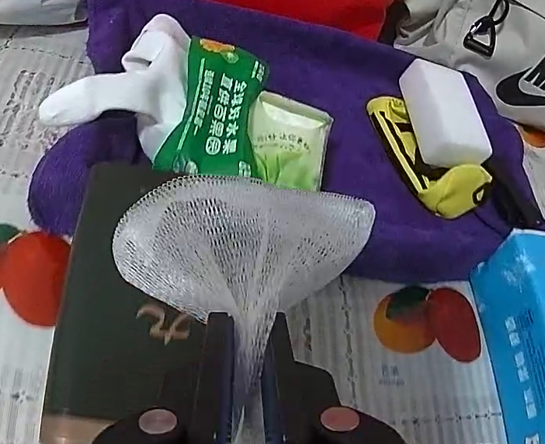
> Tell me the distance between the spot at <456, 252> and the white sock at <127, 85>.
217 mm
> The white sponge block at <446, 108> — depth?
321 mm
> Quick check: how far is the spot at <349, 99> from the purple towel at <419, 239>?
158 mm
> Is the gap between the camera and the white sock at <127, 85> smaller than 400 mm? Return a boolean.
True
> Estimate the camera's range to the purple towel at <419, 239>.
270 mm
